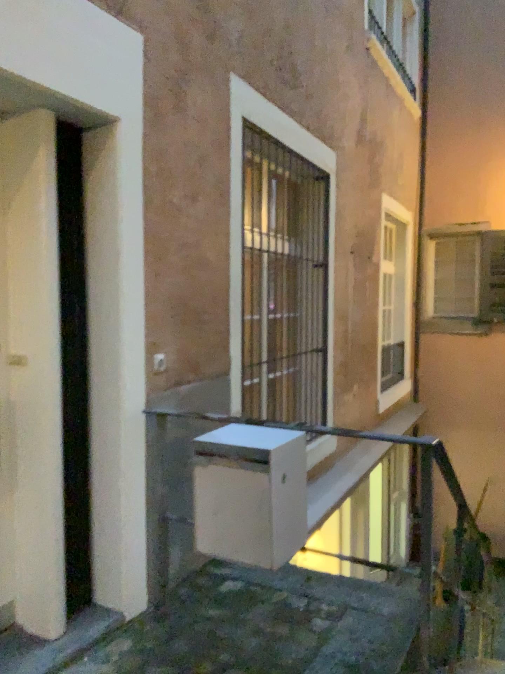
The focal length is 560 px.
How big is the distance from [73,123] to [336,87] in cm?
304

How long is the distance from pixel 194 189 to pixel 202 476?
57.0 inches

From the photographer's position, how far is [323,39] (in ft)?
14.4

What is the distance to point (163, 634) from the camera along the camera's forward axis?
2244 mm

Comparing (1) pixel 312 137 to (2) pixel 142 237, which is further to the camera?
(1) pixel 312 137

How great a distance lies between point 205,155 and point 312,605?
217 cm

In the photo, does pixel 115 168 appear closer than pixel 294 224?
Yes

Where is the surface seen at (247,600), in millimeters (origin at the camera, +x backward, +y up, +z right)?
(-2525, -1209, -19)

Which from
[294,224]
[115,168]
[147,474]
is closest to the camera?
[115,168]

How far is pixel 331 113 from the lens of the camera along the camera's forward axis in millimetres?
4555

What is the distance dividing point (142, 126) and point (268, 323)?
155cm

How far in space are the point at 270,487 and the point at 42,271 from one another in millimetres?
1149

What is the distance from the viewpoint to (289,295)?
387 centimetres

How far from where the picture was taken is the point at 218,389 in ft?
9.96

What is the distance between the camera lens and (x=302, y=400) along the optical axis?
163 inches

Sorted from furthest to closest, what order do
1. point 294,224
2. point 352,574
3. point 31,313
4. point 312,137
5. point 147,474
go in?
point 312,137
point 294,224
point 352,574
point 147,474
point 31,313

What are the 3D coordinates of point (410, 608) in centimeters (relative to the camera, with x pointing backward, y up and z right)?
(-244, -120, 69)

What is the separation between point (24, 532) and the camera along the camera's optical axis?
2.16 m

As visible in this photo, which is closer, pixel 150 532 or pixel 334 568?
pixel 150 532

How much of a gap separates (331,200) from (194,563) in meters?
2.99

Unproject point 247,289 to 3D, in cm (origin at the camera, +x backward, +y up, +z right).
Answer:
(-330, 23, -2)

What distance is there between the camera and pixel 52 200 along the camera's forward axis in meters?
2.11

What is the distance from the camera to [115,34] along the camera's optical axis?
220 centimetres
